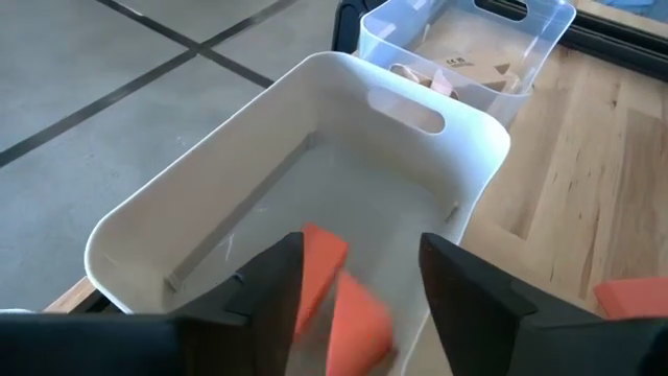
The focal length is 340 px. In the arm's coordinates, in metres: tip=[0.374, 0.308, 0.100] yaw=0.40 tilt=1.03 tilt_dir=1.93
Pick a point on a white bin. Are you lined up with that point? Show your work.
White bin: at (309, 160)
Spot straight below the gripper: (342, 342)
Gap right in the image ≈ -0.025 m
Gap up in the image ≈ 0.134 m
Image right, in the arm's axes = (cos(yaw), sin(yaw)) = (cos(0.40), sin(0.40)) = (0.921, 0.389)
Image up, in the arm's axes = (-sin(yaw), cos(yaw)) = (-0.389, 0.921)
Move = gap right * image right + gap up * image up = -0.025 * (0.921, 0.389) + 0.134 * (-0.389, 0.921) = (-0.075, 0.114) m
New position = tip + move = (0.374, 0.308) + (-0.075, 0.114) = (0.299, 0.422) m
Distance to move = sqrt((-0.075)^2 + 0.114^2) = 0.136 m
Lined up (within 0.02 m)? 0.136 >= 0.02, so no
